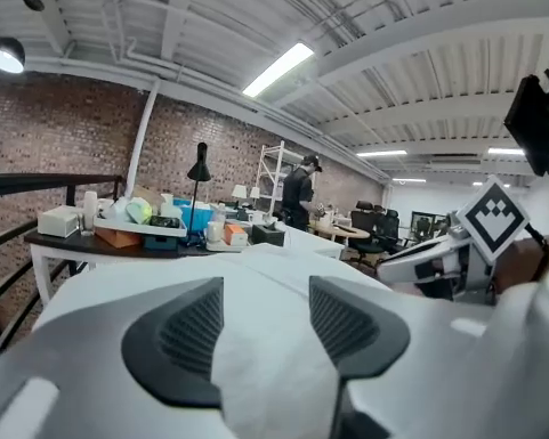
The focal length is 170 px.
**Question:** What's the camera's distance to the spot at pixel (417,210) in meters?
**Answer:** 4.87 m

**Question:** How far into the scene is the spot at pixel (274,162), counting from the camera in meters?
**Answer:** 3.41 m

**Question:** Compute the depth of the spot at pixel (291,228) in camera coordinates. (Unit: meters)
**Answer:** 1.67 m

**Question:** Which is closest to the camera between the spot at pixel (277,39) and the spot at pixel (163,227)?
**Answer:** the spot at pixel (163,227)

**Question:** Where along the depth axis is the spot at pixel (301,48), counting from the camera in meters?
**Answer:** 1.06 m

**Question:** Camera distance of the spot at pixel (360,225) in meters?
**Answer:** 3.11 m

